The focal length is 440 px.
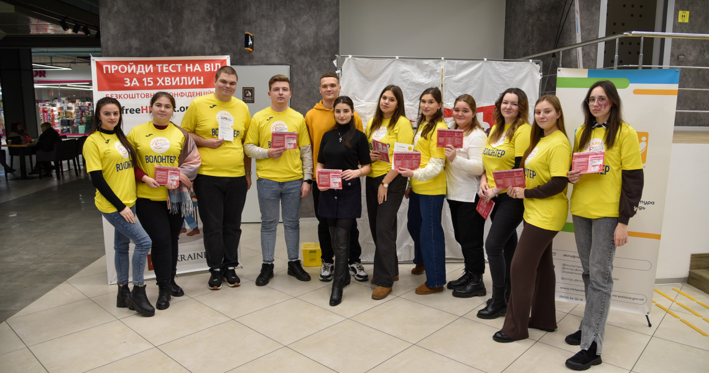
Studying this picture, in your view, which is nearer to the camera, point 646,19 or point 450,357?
point 450,357

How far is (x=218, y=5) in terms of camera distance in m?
5.78

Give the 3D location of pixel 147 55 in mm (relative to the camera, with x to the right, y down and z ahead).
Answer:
(-2658, -1683, 5625)

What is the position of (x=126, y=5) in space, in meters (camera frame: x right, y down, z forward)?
(-2.84, -2.25, 5.46)

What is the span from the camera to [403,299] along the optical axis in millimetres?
3564

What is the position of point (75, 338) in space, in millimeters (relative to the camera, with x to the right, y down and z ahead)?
(-1860, 1014, 2918)

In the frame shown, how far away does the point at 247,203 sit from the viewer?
245 inches

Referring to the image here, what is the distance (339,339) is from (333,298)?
0.59 metres

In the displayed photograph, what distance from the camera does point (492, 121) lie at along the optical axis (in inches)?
177

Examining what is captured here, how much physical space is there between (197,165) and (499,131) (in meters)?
2.27

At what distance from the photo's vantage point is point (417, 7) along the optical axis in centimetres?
638

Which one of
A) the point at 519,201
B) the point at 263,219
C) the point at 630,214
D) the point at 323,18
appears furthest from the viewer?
the point at 323,18

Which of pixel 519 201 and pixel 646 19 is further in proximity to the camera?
pixel 646 19

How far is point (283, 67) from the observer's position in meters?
5.92

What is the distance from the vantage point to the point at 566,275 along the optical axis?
3.25m

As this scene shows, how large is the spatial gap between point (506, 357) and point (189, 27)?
17.6 feet

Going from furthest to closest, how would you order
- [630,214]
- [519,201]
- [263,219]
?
[263,219], [519,201], [630,214]

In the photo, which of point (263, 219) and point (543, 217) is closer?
point (543, 217)

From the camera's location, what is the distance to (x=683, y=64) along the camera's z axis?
626 centimetres

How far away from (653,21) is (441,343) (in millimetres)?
5971

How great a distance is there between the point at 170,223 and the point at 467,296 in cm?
246

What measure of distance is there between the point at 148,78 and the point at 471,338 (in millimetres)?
3474

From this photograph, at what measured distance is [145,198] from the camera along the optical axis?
3.22 meters
